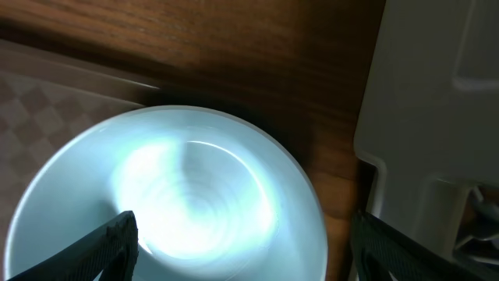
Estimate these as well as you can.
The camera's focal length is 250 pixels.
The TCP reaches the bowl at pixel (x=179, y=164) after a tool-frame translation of 1.5 inches left, 0.0 inches up and 1.9 inches forward.
